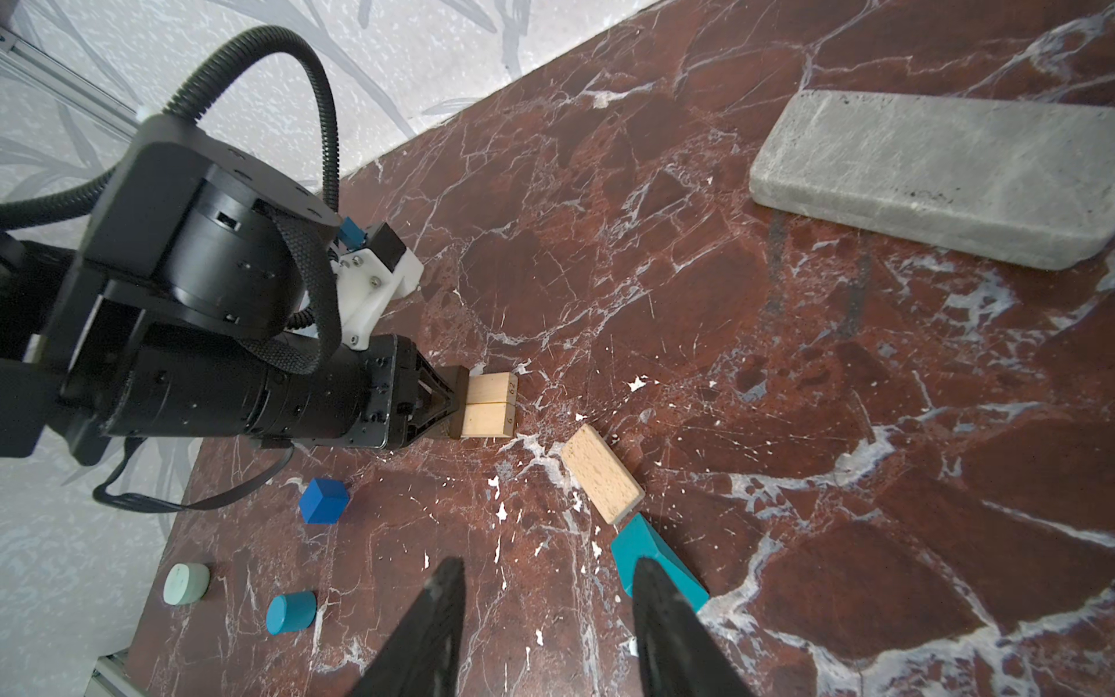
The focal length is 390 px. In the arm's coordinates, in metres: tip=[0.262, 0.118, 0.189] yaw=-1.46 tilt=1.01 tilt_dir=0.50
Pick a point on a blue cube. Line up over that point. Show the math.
Blue cube: at (323, 502)
Spot straight below the gripper: (695, 558)
Gap right in the image ≈ -0.337 m
Gap up in the image ≈ 0.047 m
Image right, in the arm's axes = (cos(yaw), sin(yaw)) = (cos(-1.46), sin(-1.46)) = (0.111, -0.994)
Image up, in the arm's axes = (-sin(yaw), cos(yaw)) = (0.994, 0.111)
Move = gap right × image right + gap up × image up = -0.337 × (0.111, -0.994) + 0.047 × (0.994, 0.111) = (0.009, 0.340) m
Target = tip + move = (0.262, 0.118) + (0.009, 0.340) = (0.271, 0.458) m
Distance to move = √(0.009² + 0.340²) = 0.340 m
Lined up to begin with (within 0.02 m)? 0.340 ≥ 0.02, so no
